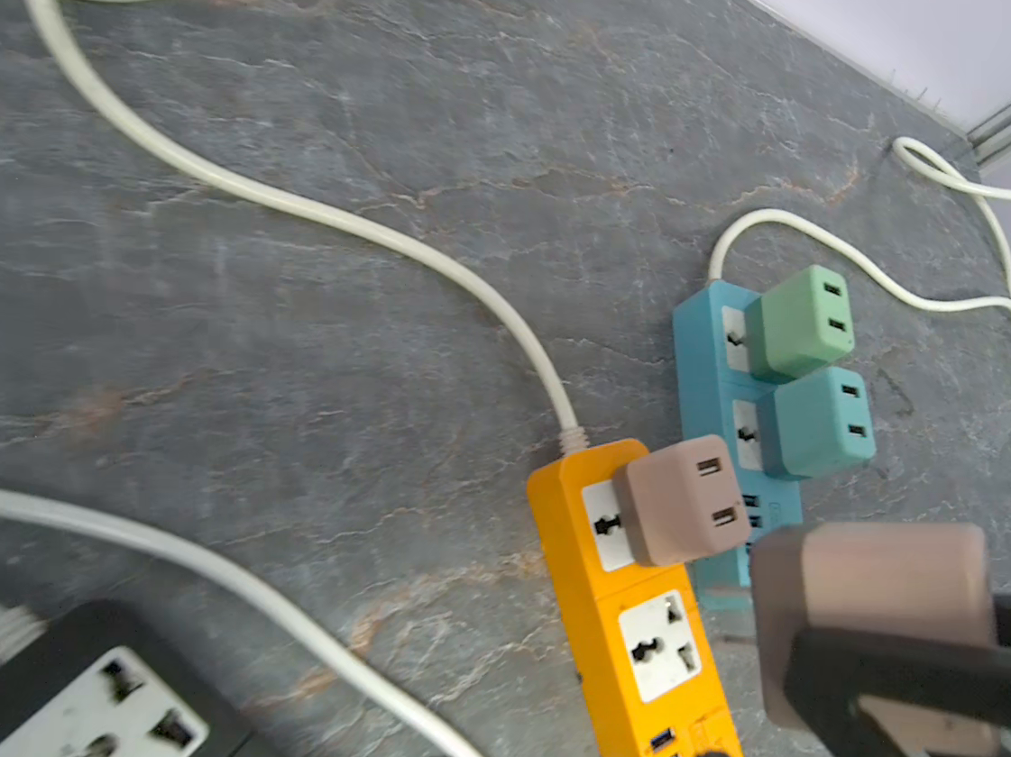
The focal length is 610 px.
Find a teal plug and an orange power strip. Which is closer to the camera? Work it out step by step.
Teal plug: at (815, 417), depth ≈ 28.1 cm
Orange power strip: at (629, 608), depth ≈ 24.6 cm
Compare the depths: 24.6 < 28.1
Answer: orange power strip
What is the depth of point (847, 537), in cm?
13.0
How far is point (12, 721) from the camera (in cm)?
15.0
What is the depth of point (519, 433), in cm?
27.6
